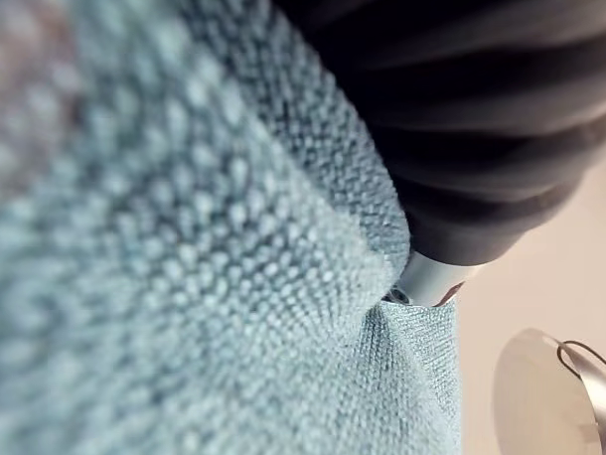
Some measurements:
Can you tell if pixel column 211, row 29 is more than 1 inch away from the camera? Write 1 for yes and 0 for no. 1
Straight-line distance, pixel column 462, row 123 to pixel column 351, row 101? Approx. 2.3 centimeters.
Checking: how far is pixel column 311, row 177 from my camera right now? Approx. 5.8 centimeters.
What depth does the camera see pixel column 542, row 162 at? Approx. 6.3 centimeters.
